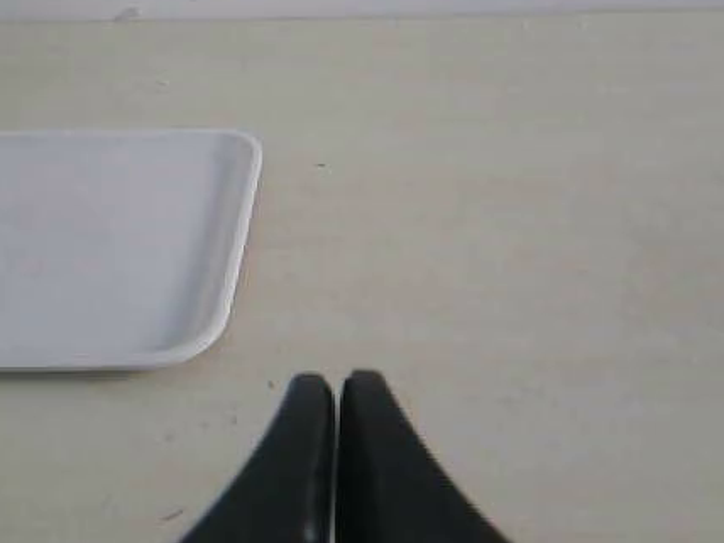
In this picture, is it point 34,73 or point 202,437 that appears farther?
point 34,73

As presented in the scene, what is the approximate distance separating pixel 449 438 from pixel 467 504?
9.87 inches

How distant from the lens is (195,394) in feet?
1.16

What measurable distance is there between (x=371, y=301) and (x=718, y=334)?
5.98 inches

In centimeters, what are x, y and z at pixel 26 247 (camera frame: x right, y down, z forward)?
(-17.5, -1.2, 43.2)

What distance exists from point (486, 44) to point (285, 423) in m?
0.55

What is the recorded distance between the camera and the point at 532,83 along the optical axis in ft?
1.83

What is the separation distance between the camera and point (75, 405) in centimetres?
35.0

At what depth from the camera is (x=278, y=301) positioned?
39.5 centimetres

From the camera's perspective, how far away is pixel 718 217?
43.3 centimetres

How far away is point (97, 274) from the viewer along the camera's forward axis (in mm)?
413

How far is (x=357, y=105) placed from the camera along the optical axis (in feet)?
1.78

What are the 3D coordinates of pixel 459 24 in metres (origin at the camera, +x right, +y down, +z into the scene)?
(0.076, -0.192, 0.640)

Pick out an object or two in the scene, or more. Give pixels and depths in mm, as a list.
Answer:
- tray (26, 246): 433 mm

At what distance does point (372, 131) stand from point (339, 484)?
0.43 metres

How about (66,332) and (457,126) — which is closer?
(66,332)

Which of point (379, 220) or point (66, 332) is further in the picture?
point (379, 220)

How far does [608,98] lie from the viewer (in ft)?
1.76
